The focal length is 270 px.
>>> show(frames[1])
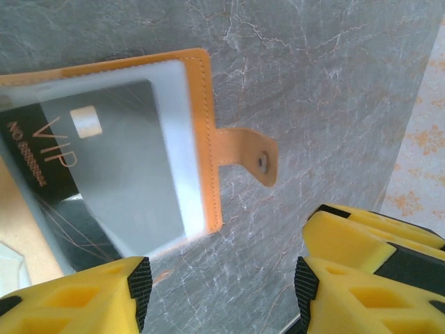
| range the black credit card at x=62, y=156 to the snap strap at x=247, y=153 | 4 in. |
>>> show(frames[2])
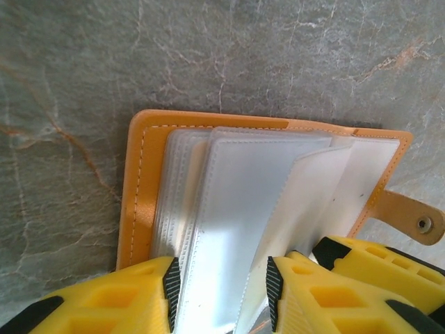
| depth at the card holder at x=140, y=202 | 3 in. |
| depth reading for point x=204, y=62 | 3 in. |
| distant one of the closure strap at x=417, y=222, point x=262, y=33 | The closure strap at x=417, y=222. |
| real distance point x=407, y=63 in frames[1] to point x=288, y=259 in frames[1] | 13 in. |
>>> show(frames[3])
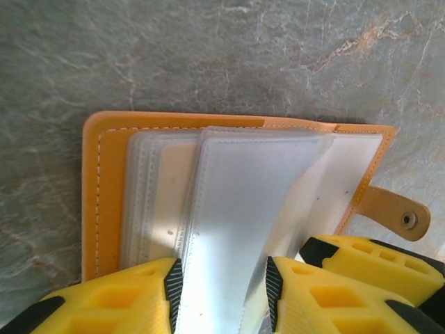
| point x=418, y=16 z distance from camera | 5 in. |
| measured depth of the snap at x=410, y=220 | 5 in. |
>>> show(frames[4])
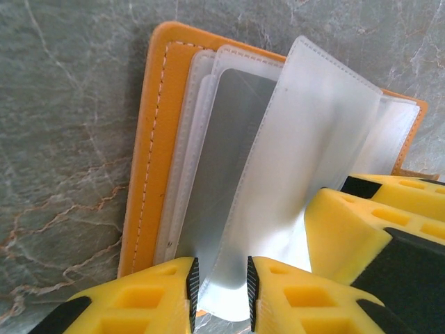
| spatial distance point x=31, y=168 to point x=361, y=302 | 3 in. |
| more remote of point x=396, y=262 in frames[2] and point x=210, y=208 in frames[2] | Point x=396, y=262 in frames[2]. |
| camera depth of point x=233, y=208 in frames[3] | 4 in. |
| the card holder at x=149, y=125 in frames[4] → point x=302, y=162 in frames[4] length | 2 in. |
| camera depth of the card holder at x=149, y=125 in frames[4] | 3 in. |
